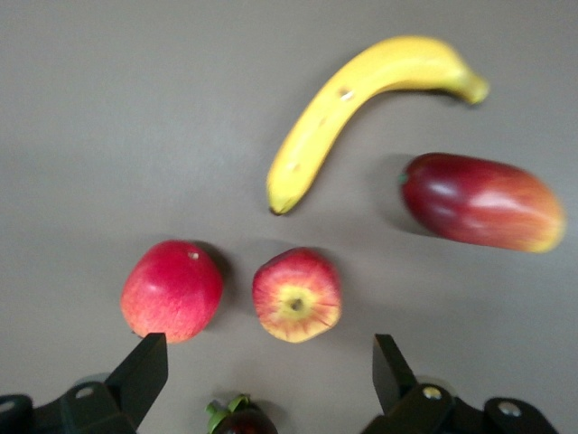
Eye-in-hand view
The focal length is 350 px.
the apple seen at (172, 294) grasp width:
7 cm
